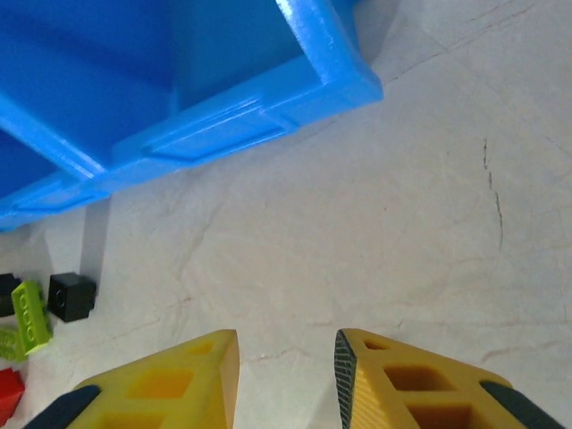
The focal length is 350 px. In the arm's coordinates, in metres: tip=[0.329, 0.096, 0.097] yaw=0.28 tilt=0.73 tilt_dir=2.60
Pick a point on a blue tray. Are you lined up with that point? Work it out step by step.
Blue tray: at (123, 94)
Going straight down, the gripper lands at: (380, 296)
Error right in the image ≈ -0.136 m
Error up in the image ≈ 0.113 m
Image right, in the arm's axes = (cos(yaw), sin(yaw)) = (cos(0.28), sin(0.28)) = (0.961, 0.276)
Image up, in the arm's axes = (-sin(yaw), cos(yaw)) = (-0.276, 0.961)
Move = error right × image right + error up × image up = -0.136 × (0.961, 0.276) + 0.113 × (-0.276, 0.961) = (-0.162, 0.071) m
Goal = tip + move = (0.329, 0.096) + (-0.162, 0.071) = (0.167, 0.167) m
Length of the move = √((-0.162)² + 0.071²) = 0.177 m
Lined up (within 0.02 m)? 0.177 ≥ 0.02, so no
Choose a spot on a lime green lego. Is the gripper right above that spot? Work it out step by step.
Lime green lego: at (29, 303)
Going straight down, the gripper lands at: (380, 296)
Error right in the image ≈ -0.330 m
Error up in the image ≈ -0.033 m
Image right, in the arm's axes = (cos(yaw), sin(yaw)) = (cos(0.28), sin(0.28)) = (0.961, 0.276)
Image up, in the arm's axes = (-sin(yaw), cos(yaw)) = (-0.276, 0.961)
Move = error right × image right + error up × image up = -0.330 × (0.961, 0.276) + (-0.033) × (-0.276, 0.961) = (-0.308, -0.123) m
Goal = tip + move = (0.329, 0.096) + (-0.308, -0.123) = (0.021, -0.027) m
Length of the move = √((-0.308)² + (-0.123)²) = 0.332 m
Lined up (within 0.02 m)? 0.332 ≥ 0.02, so no
